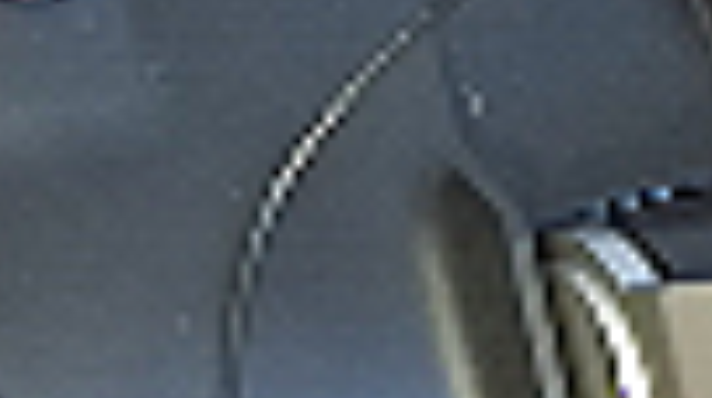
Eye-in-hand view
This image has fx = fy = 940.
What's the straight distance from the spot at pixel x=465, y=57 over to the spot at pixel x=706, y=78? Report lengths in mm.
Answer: 146
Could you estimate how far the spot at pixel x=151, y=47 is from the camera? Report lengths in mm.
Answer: 436
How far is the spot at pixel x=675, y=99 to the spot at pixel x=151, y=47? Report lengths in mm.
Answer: 282
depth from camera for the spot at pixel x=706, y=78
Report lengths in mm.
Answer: 523
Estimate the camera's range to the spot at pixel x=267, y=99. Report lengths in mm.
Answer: 441
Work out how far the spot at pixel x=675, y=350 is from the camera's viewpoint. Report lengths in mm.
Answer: 332
